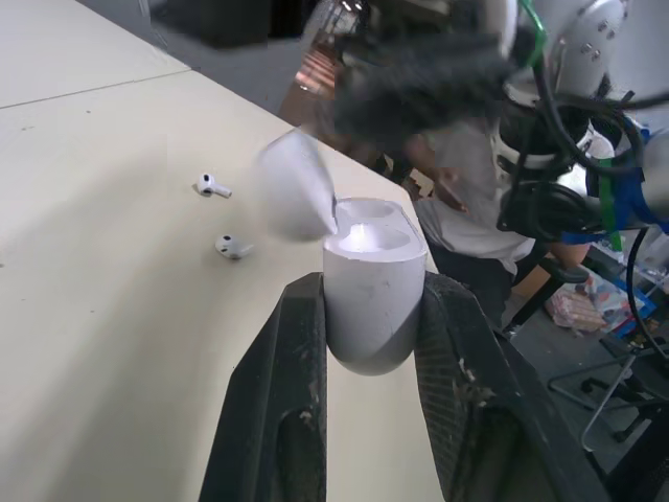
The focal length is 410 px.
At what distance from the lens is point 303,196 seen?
8.0 cm

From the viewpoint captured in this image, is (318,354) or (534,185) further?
(534,185)

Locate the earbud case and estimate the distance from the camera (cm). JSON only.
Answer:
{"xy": [371, 303], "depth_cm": 7.8}

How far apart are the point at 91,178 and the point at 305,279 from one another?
0.247 m

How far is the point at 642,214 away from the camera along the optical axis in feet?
0.923

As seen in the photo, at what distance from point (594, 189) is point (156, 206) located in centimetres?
32.1

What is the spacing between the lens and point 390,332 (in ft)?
0.262

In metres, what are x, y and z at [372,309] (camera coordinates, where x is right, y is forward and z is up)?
(0.007, 0.078, -0.010)

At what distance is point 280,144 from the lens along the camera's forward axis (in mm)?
82

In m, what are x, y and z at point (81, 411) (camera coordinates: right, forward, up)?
(-0.096, 0.156, -0.060)

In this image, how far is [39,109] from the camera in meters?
0.307

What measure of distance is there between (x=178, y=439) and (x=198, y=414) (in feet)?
0.048

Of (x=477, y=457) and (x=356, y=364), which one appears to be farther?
(x=356, y=364)

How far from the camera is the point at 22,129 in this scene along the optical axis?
0.276 metres

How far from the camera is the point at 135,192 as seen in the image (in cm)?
28.7

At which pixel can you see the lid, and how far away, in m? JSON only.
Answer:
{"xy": [295, 188], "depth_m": 0.079}

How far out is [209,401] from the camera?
189 millimetres

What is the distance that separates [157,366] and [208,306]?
0.053 meters

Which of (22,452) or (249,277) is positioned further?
(249,277)
